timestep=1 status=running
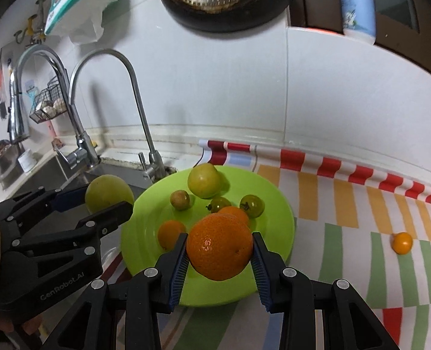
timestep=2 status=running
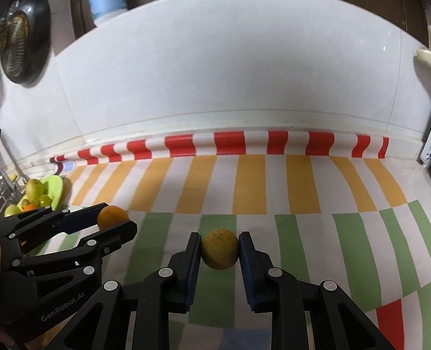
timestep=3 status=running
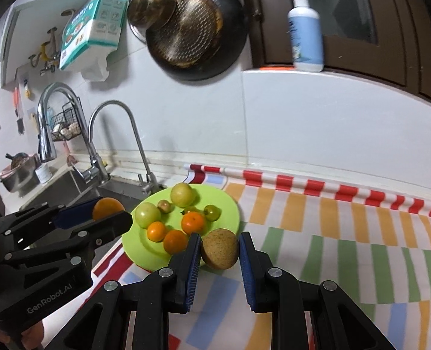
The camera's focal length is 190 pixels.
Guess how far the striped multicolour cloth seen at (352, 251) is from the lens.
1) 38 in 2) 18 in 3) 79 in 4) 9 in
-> 4)
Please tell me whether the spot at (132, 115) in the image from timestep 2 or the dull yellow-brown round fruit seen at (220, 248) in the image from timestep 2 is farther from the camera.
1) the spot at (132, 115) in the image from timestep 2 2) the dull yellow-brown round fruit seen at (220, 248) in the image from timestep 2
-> 1)
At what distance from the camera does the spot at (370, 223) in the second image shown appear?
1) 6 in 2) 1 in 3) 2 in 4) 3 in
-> 1)
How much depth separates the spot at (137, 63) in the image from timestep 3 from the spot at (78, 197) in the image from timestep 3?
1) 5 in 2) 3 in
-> 1)
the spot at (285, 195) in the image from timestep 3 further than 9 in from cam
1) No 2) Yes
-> 2)
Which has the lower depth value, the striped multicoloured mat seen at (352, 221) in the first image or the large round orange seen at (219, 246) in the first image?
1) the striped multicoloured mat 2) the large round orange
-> 2)
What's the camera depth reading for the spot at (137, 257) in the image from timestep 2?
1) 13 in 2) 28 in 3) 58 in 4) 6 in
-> 4)
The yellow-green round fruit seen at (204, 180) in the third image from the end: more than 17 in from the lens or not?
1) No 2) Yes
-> 1)
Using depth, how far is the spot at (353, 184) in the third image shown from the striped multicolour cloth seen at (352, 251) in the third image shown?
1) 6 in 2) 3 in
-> 1)
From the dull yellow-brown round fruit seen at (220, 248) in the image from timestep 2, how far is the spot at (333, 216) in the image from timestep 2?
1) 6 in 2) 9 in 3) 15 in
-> 1)
